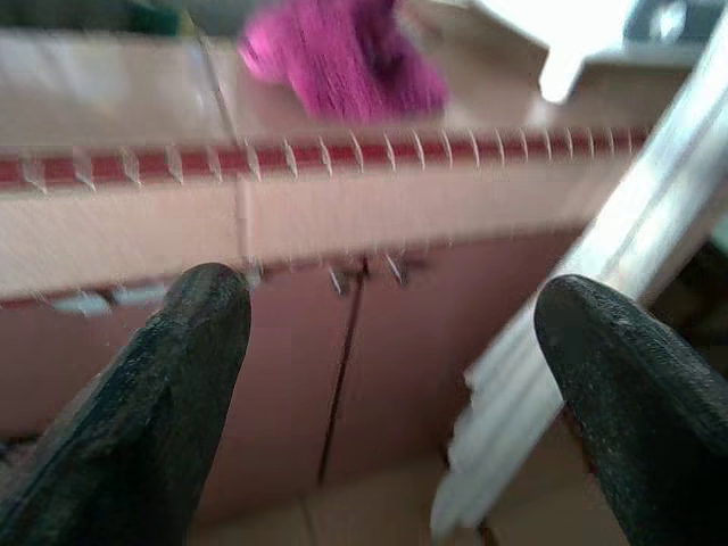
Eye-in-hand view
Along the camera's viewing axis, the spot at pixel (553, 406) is 50cm out.
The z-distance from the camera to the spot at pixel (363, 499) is 85cm.
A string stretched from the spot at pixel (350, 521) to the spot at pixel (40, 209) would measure 78cm.
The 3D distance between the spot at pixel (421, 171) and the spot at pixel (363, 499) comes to 74cm.
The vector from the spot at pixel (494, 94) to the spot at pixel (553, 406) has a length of 34cm.
